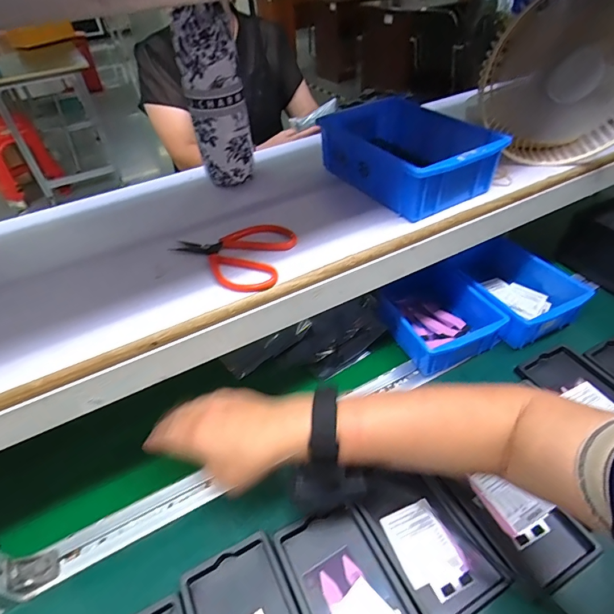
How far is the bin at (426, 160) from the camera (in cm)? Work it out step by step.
Edge pixels: (318, 123), (490, 185)
Real size parallel to the image plane ≈ 22.1 cm
Size in the image = √((490 − 318)² + (185 − 123)²) = 183 px
Focal length ≈ 400 px
Depth = focal length × real size / size in the image = 400 × 22.1 / 183 = 48.3 cm
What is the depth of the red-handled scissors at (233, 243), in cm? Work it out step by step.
Edge pixels: (170, 250), (285, 227)
Real size parallel to the image plane ≈ 11.9 cm
Size in the image = √((285 − 170)² + (250 − 227)²) = 117 px
Depth = focal length × real size / size in the image = 400 × 11.9 / 117 = 40.7 cm
